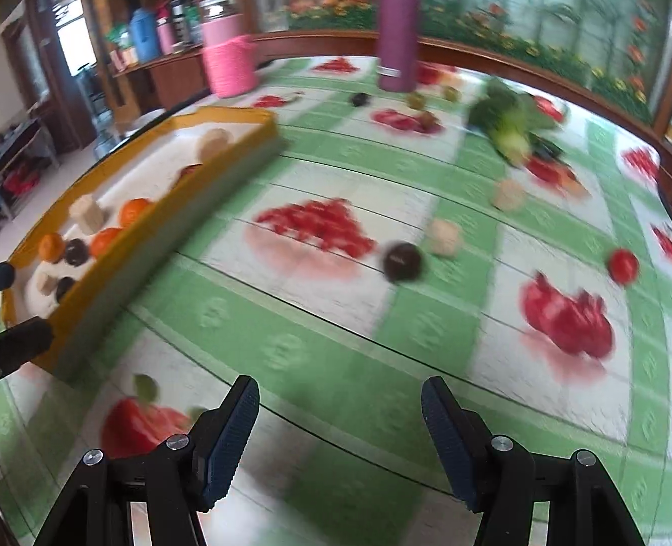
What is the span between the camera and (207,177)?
215 millimetres

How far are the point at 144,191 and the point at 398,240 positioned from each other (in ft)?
0.865

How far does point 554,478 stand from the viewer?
0.054 metres

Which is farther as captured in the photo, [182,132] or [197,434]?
[182,132]

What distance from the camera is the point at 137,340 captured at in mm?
170

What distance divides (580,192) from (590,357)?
0.695 feet

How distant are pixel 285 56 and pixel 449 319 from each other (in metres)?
1.407

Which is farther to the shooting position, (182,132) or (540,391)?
(182,132)

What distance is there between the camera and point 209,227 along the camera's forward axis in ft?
0.756

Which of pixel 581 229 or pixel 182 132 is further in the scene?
pixel 182 132

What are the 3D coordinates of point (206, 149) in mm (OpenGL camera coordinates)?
(-125, 123, -267)

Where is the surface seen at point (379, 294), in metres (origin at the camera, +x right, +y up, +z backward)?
(0.026, -0.013, -0.186)

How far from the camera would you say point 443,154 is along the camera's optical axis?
0.937ft

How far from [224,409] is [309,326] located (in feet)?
0.294

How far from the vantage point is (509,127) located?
0.268 m

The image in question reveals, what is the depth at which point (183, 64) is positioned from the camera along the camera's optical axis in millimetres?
1118

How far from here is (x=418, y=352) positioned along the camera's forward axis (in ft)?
0.532
